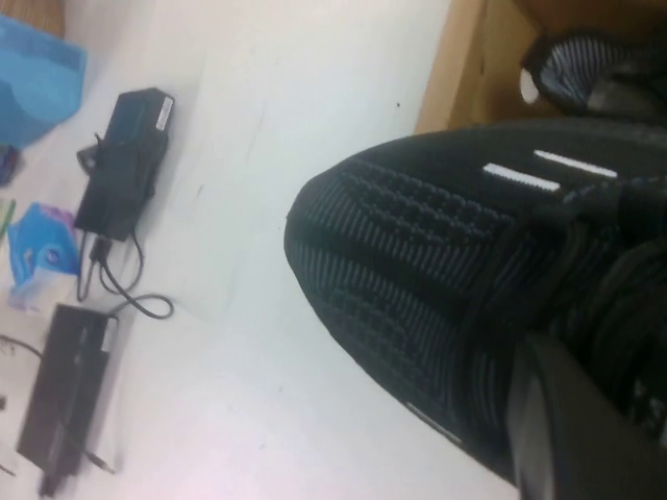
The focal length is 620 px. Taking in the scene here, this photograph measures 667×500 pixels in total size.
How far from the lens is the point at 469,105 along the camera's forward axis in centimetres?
34.6

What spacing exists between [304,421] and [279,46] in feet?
1.399

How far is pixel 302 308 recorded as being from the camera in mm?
587

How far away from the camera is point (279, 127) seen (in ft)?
2.255

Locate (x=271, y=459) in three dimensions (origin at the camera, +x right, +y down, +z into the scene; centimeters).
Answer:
(-4.8, 18.4, 57.0)

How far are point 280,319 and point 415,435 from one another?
0.628ft

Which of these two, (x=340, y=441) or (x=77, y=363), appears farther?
(x=77, y=363)

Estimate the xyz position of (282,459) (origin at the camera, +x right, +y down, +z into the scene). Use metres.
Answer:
(-0.037, 0.181, 0.561)

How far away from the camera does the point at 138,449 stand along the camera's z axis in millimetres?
730

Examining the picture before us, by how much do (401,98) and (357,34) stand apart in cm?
11.0

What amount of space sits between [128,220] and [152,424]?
241mm

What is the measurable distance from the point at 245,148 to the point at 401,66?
226 mm

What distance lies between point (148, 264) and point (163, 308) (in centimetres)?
9.6

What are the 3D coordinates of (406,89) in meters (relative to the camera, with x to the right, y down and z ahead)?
(0.074, -0.151, 0.564)

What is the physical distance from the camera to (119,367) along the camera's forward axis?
0.803 metres

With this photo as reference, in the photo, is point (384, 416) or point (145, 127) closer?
point (384, 416)

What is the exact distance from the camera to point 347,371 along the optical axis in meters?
0.529

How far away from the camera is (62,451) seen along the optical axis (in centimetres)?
74.2

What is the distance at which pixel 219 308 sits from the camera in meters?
0.682

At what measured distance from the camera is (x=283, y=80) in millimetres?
704

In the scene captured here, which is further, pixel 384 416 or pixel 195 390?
pixel 195 390
